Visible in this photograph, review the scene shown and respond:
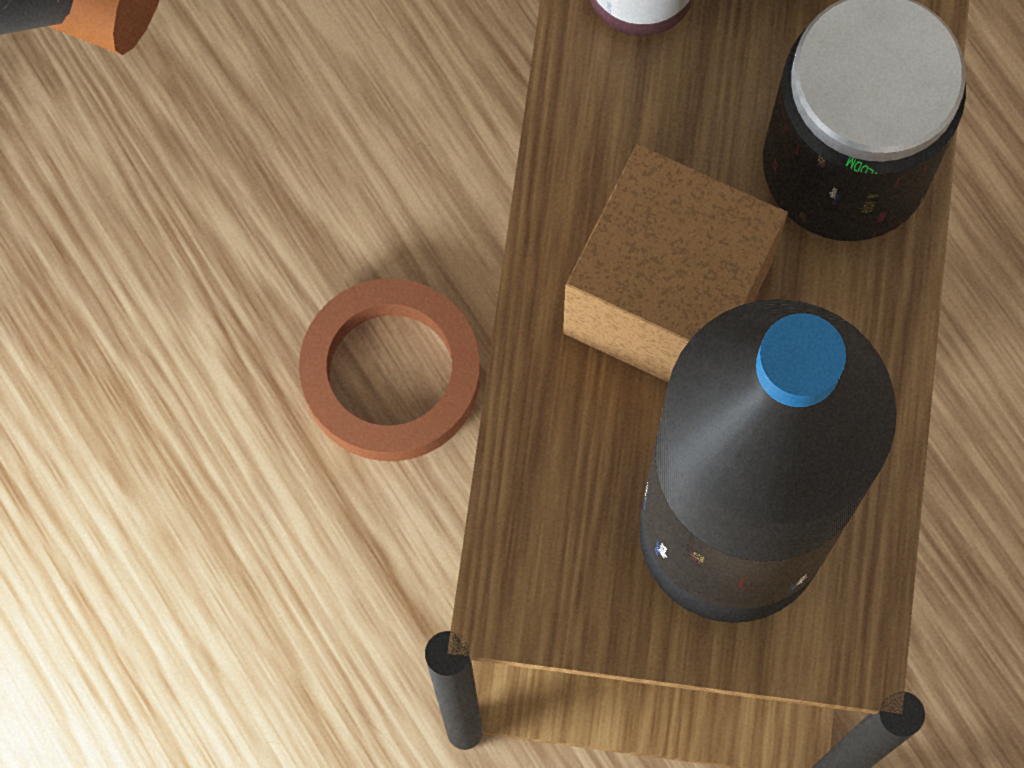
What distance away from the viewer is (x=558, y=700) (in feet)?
4.70

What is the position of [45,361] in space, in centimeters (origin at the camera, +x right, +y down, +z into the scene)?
(-28.7, -1.4, 150.1)

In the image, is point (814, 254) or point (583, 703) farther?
point (583, 703)

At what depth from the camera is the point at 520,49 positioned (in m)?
1.55

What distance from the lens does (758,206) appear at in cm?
111.0

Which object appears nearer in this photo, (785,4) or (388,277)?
(785,4)

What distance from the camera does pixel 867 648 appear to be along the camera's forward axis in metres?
1.14

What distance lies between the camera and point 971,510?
147.2 centimetres

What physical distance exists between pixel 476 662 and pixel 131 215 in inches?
14.02

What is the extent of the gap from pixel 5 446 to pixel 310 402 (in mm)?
190

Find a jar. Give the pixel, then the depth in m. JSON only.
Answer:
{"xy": [863, 117], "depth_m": 1.077}

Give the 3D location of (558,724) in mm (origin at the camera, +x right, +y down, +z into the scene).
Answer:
(27, 199, 1429)

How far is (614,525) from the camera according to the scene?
3.791ft

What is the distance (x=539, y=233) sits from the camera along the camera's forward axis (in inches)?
46.96

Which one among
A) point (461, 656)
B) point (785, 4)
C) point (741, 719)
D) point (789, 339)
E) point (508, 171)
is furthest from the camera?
point (508, 171)

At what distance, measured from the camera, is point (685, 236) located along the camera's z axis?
1.11 meters

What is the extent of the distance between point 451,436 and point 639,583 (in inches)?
13.92

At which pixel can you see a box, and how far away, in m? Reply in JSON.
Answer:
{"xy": [667, 261], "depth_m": 1.104}

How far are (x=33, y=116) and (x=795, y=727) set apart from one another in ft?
1.99
